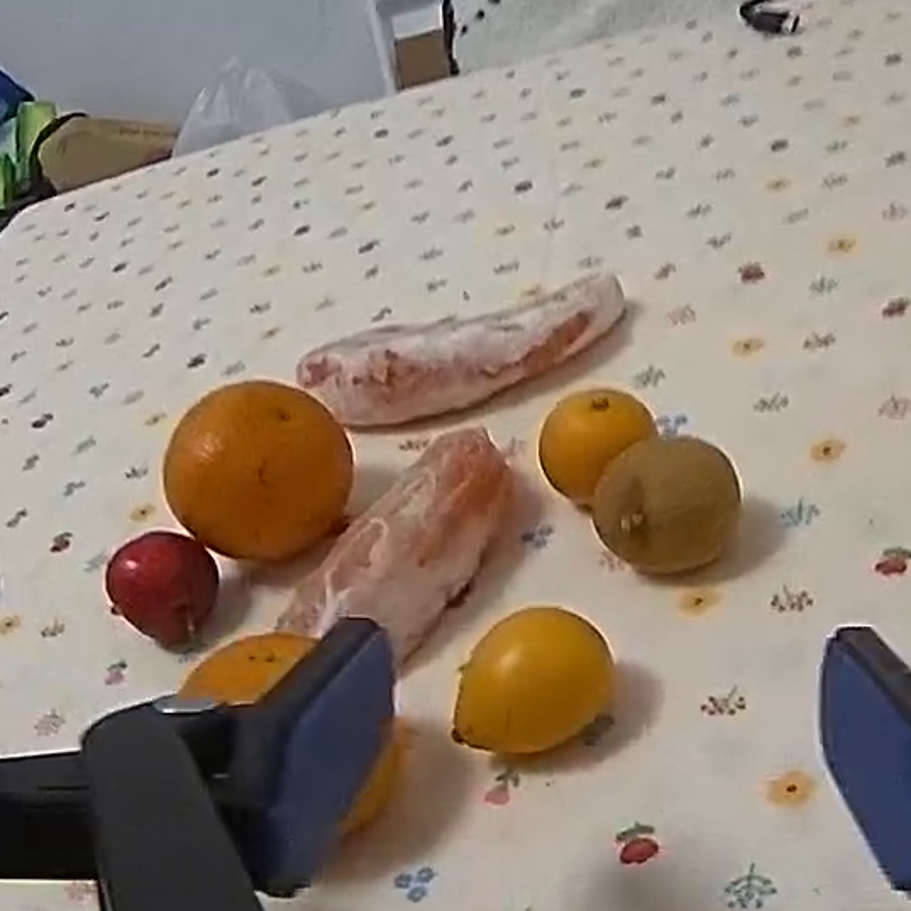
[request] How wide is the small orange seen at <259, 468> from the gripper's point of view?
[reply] 0.042 m.
